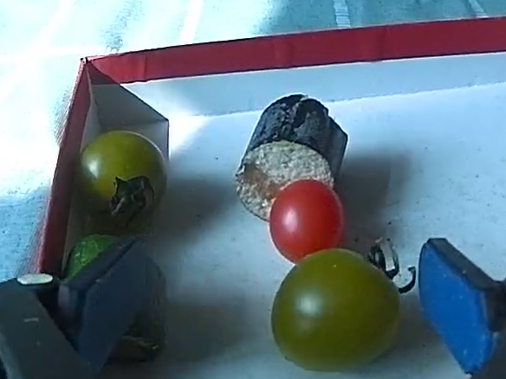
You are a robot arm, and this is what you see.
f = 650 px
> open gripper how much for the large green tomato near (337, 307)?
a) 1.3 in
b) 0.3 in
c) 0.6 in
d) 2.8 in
a) 1.3 in
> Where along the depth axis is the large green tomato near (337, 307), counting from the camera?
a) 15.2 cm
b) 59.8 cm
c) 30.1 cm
a) 15.2 cm
